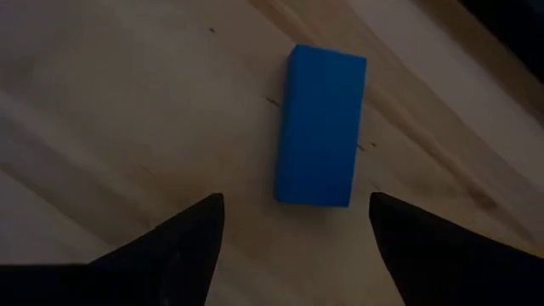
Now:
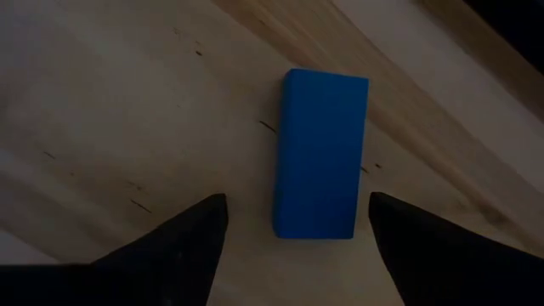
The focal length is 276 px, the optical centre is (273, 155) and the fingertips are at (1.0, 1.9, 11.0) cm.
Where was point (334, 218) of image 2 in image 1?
[331, 188]
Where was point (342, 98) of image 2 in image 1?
[342, 73]
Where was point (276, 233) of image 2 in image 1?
[277, 197]
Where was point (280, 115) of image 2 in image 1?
[285, 91]
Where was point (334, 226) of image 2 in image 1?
[331, 195]
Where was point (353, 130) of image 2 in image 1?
[351, 104]
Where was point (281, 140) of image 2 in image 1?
[285, 115]
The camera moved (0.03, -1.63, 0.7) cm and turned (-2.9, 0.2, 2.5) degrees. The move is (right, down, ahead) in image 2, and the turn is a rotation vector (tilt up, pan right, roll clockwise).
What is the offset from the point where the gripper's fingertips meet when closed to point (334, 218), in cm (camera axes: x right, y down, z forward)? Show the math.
In image 1: (331, 188)
Lens distortion: small
With the camera's turn undone = (331, 188) rotated by (2.9, -0.2, -2.5) degrees = (331, 171)
Shift in y = 171 - 218 = -47 px
Pixels from centre = 171 - 155 = 16 px
Depth = (focal length * move down - pixels from centre * move ahead) / shift = (276 * (-1.63) - 16 * 0.7) / (-47) = (-449.88 - 11.2) / (-47) = -461.08 / (-47) = 9.8 cm
Right of the camera = (x - centre x) * depth / focal length = (334 - 273) * 9.8 / 276 = 2.2 cm
Down from the camera = (y - centre y) * depth / focal length = (218 - 155) * 9.8 / 276 = 2.2 cm
Offset = (right, down, depth) - fingertips = (2.2, 2.2, 9.8) - (1.0, 1.9, 11.0) = (1.2, 0.3, -1.2) cm
If I closed now, would that point be between the fingertips? yes
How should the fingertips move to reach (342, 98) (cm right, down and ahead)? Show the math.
In image 1: (342, 73)
Lens distortion: small
With the camera's turn undone = (342, 73) rotated by (2.9, -0.2, -2.5) degrees = (338, 55)
Shift in y = 55 - 98 = -43 px
Pixels from centre = 55 - 155 = -100 px
Depth = (focal length * move down - pixels from centre * move ahead) / shift = (276 * (-1.63) - (-100) * 0.7) / (-43) = (-449.88 - (-70)) / (-43) = -379.88 / (-43) = 8.8 cm
Right of the camera = (x - centre x) * depth / focal length = (342 - 273) * 8.8 / 276 = 2.2 cm
Down from the camera = (y - centre y) * depth / focal length = (98 - 155) * 8.8 / 276 = -1.8 cm
Offset = (right, down, depth) - fingertips = (2.2, -1.8, 8.8) - (1.0, 1.9, 11.0) = (1.2, -3.7, -2.2) cm
If I closed now, would that point be between the fingertips? no
